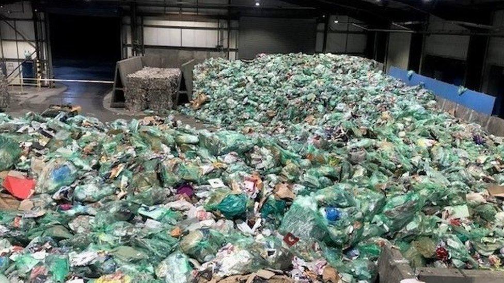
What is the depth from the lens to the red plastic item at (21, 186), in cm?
479.7
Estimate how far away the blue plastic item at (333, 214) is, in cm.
413.3
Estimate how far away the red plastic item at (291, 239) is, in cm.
377.7
